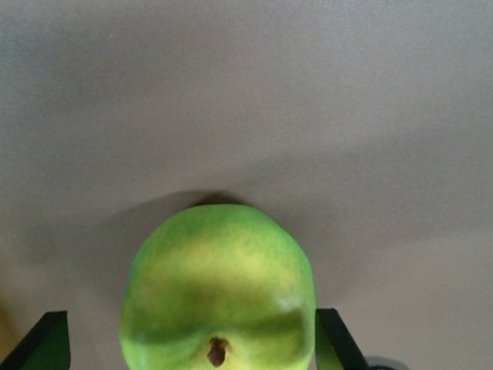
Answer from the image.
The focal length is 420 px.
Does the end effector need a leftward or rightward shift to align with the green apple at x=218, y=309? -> right
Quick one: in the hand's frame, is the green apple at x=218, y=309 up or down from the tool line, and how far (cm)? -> up by 1.4
